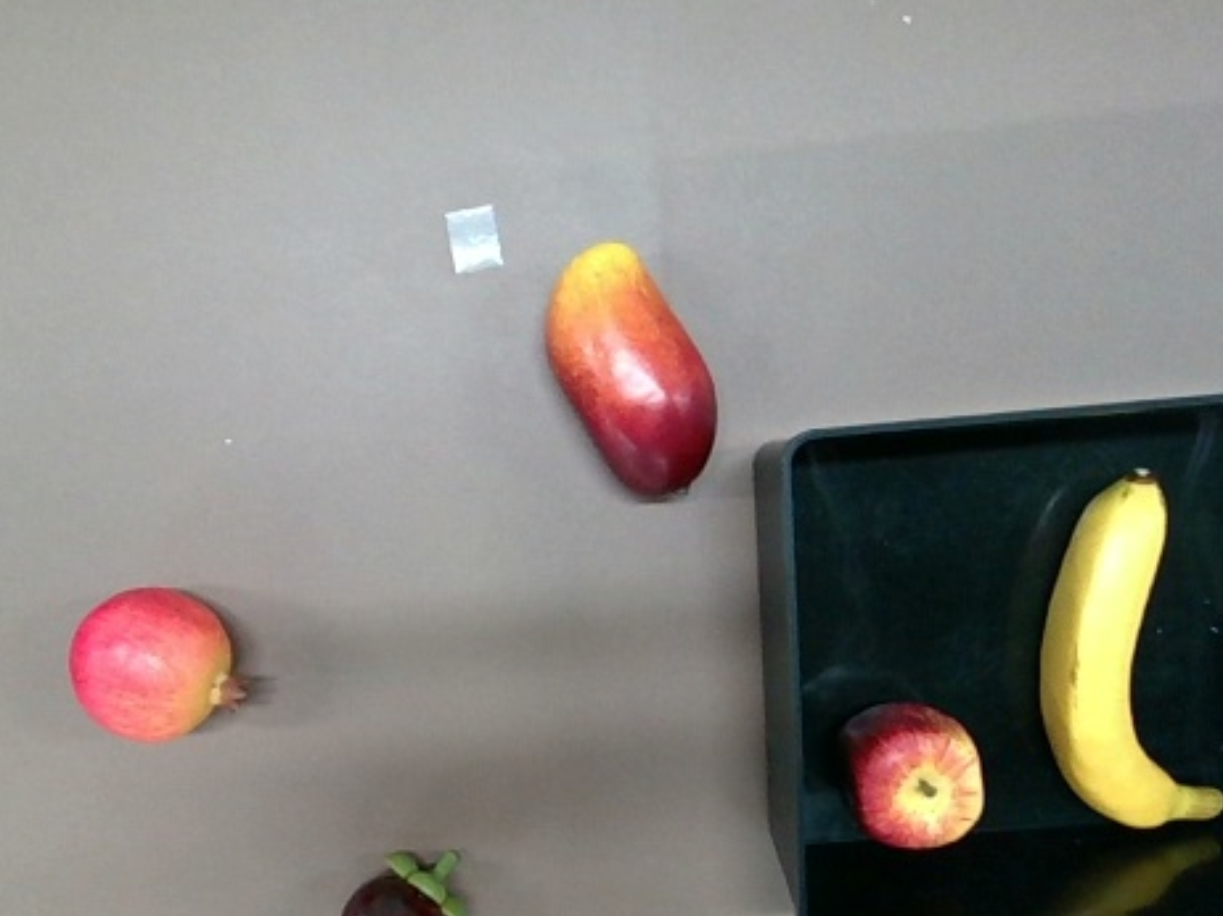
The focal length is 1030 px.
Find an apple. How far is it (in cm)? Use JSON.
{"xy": [911, 777], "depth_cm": 48.7}
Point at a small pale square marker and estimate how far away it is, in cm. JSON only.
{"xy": [475, 236], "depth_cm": 50.8}
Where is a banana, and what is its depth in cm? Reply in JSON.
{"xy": [1107, 649], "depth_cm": 50.1}
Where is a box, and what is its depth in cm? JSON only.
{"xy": [779, 671], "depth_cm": 48.3}
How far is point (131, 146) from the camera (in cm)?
50.7
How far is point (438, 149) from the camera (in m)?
0.501
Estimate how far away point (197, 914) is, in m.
0.587
